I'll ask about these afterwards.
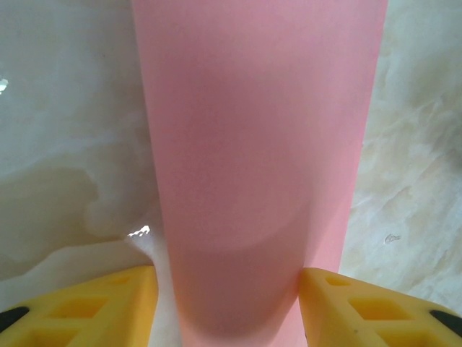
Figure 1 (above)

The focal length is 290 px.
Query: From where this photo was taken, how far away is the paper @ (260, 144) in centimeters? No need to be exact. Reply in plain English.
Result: Along the camera's viewing axis, the paper @ (260, 144) is 8cm out.
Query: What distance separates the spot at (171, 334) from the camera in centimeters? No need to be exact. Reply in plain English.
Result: From where the picture was taken, the spot at (171, 334) is about 11cm away.
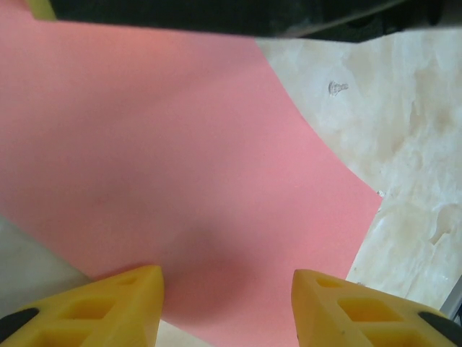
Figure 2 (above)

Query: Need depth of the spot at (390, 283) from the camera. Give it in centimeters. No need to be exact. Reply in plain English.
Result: From where the picture was taken, the spot at (390, 283) is about 18cm away.
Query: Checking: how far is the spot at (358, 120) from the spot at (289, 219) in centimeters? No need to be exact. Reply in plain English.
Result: The straight-line distance between the spot at (358, 120) and the spot at (289, 219) is 6cm.
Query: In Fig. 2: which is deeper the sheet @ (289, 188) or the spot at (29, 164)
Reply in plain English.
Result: Between the spot at (29, 164) and the sheet @ (289, 188), the one that lies farther from the camera is the sheet @ (289, 188).
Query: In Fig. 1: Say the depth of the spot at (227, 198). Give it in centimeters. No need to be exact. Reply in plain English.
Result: The distance from the camera to the spot at (227, 198) is 8cm.
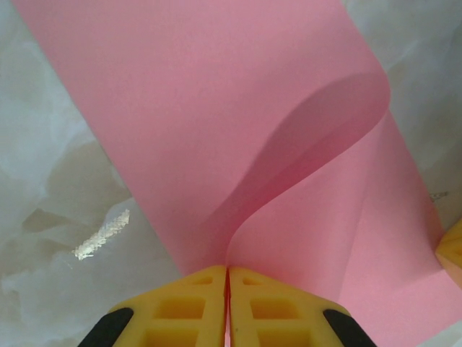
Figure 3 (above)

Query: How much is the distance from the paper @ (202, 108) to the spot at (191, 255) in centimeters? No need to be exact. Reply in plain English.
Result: The direct distance between the paper @ (202, 108) and the spot at (191, 255) works out to 5cm.
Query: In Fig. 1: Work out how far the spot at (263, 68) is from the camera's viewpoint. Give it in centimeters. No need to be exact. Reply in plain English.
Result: The scene depth at the spot at (263, 68) is 7cm.
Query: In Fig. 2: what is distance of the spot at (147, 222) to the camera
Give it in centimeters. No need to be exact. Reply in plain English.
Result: The spot at (147, 222) lies at roughly 9cm from the camera.
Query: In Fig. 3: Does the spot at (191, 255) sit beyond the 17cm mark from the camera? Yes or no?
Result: no
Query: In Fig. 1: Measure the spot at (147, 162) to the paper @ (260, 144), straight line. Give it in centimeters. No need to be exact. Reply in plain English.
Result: The straight-line distance between the spot at (147, 162) and the paper @ (260, 144) is 3cm.
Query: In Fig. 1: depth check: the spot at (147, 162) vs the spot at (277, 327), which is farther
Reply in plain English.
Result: Of the two, the spot at (147, 162) and the spot at (277, 327), the farther is the spot at (277, 327).
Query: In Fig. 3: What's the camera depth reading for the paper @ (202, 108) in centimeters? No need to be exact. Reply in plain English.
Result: The paper @ (202, 108) has a depth from the camera of 10cm.
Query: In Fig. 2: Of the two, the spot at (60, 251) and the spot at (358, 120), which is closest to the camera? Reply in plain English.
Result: Between the spot at (60, 251) and the spot at (358, 120), the one that comes first in depth is the spot at (60, 251).
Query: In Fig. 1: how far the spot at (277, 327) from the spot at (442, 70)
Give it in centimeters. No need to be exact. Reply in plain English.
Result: Taking depth into account, the spot at (277, 327) and the spot at (442, 70) are 13cm apart.
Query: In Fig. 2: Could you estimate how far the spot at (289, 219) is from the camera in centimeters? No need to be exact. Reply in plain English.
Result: Relative to the camera, the spot at (289, 219) sits at a depth of 12cm.
